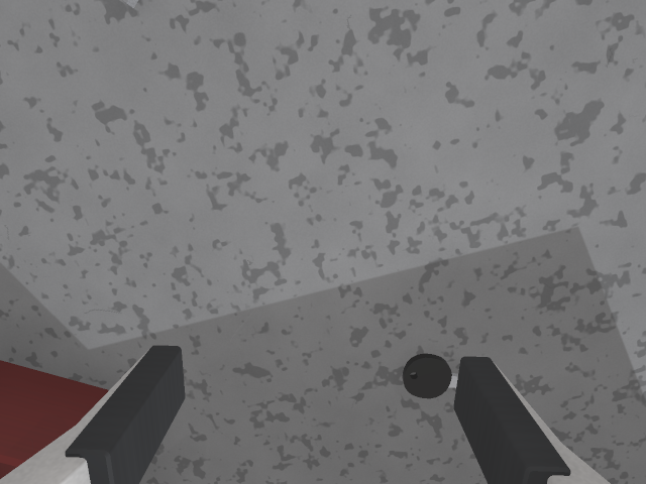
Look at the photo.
how much farther the key near 428,376 is than the spot at pixel 556,6 - 4.3 centimeters
farther of the spot at pixel 447,464 and the spot at pixel 37,415 - The spot at pixel 447,464
viewer distance to the spot at pixel 190,122 - 16.0 centimeters
the spot at pixel 516,298 distance from lens - 18.0 centimeters
the spot at pixel 212,66 depth (from camera) - 15.3 centimeters
the spot at pixel 499,139 camera depth - 15.9 centimeters
